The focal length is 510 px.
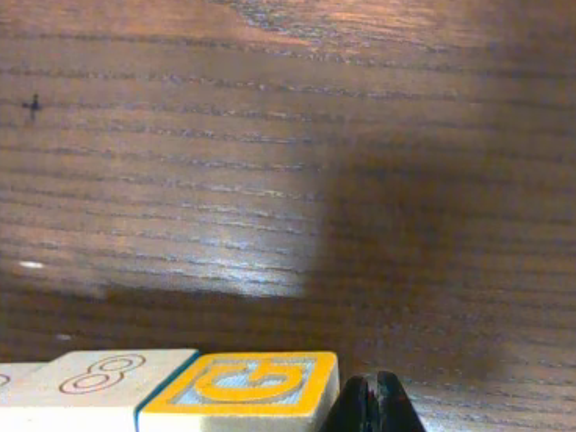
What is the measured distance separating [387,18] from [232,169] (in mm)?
46

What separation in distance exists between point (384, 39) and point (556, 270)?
0.060 meters

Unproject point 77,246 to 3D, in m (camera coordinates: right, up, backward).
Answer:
(-0.046, -0.007, -0.120)

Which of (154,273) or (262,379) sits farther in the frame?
(154,273)

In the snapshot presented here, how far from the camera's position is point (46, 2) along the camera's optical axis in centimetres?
12.0

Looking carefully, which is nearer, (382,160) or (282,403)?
(282,403)

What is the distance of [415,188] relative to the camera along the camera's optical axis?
10.5cm

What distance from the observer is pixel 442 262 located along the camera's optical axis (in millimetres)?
104

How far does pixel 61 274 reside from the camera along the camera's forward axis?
0.122 metres

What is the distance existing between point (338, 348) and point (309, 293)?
0.014 m

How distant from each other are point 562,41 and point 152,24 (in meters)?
0.086

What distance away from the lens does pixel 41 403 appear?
0.296 ft

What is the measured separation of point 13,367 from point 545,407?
0.376ft

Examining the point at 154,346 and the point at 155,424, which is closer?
the point at 155,424

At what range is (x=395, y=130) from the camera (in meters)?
0.105

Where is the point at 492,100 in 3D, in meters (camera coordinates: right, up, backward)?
(0.042, 0.024, -0.101)

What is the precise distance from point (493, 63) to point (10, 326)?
12.2cm

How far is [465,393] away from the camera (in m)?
0.104

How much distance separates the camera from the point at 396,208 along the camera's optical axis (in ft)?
0.347

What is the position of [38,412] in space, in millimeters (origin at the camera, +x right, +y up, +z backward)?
(-40, -32, -88)

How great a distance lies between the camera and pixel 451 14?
0.102 m
